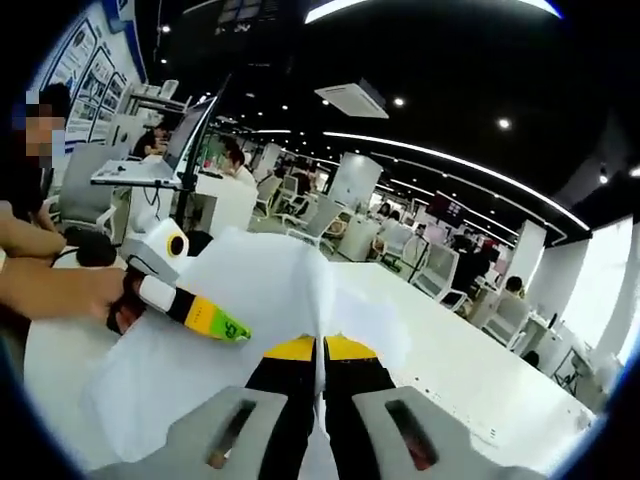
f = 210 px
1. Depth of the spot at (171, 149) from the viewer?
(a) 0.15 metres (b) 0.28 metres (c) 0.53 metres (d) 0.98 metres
(c) 0.53 metres
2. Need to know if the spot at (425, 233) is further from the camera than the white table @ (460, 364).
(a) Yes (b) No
(a) Yes
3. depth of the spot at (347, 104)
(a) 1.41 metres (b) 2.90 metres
(b) 2.90 metres
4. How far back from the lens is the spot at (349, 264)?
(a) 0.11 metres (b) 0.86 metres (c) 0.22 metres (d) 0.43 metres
(b) 0.86 metres
